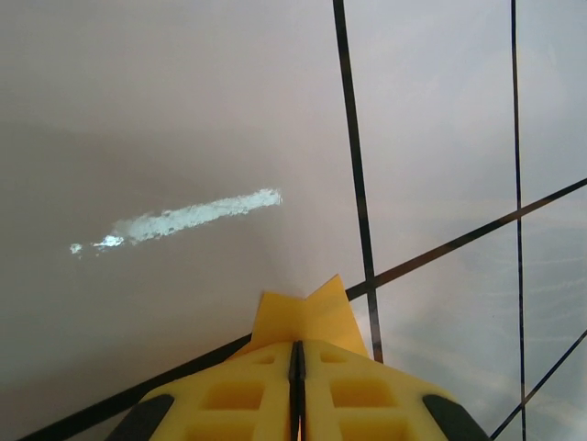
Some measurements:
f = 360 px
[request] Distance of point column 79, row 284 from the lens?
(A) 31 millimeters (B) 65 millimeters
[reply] B
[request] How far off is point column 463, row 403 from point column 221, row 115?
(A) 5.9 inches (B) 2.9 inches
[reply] A
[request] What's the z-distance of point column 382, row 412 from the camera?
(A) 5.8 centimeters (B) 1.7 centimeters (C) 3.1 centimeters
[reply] A
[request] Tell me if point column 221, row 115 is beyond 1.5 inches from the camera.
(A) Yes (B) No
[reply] A
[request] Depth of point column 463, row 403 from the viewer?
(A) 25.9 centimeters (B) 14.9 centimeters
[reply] B
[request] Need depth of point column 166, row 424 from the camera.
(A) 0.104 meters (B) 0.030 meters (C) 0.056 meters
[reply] C
